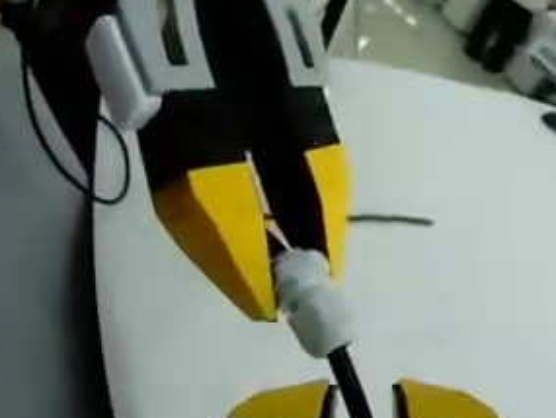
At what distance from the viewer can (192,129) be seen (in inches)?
4.26

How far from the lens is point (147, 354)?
27.4cm

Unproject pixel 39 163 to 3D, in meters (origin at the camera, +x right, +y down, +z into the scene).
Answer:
(-0.199, -0.034, 0.300)

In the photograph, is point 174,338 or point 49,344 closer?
point 49,344

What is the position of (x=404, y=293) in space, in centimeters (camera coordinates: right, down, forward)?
(11.9, 8.2, 37.4)

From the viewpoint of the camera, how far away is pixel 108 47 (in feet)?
0.33

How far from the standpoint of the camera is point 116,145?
392 mm

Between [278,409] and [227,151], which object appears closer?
[278,409]

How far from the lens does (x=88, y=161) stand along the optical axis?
15.26 inches

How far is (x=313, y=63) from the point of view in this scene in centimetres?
14.6

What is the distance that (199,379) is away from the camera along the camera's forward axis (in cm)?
27.3

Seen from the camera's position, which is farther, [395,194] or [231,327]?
[395,194]

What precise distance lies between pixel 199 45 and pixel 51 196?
261mm

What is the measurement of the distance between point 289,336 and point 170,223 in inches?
8.80

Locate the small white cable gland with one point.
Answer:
(313,299)

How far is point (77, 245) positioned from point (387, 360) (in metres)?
0.27

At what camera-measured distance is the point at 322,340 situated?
114 millimetres

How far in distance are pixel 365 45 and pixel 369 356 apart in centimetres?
272.8
